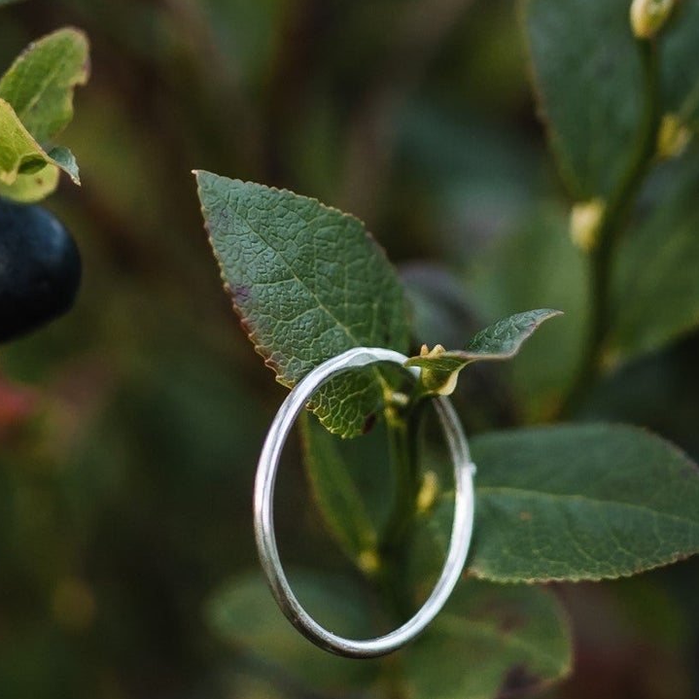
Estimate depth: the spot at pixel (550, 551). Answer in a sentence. The spot at pixel (550, 551) sits 139 mm from the camera.
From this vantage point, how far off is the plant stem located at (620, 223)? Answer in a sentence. From the lens, the plant stem located at (620, 223) is about 159 mm away.
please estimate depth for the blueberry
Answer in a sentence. Seen from the camera, the blueberry lies at a depth of 145 mm.
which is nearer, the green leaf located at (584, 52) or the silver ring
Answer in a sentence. Between the green leaf located at (584, 52) and the silver ring, the lens is nearest to the silver ring.
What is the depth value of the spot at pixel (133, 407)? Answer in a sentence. The scene depth at the spot at pixel (133, 407) is 279 mm.
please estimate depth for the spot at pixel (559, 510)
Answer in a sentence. From where the picture was taken, the spot at pixel (559, 510) is about 142 mm away.
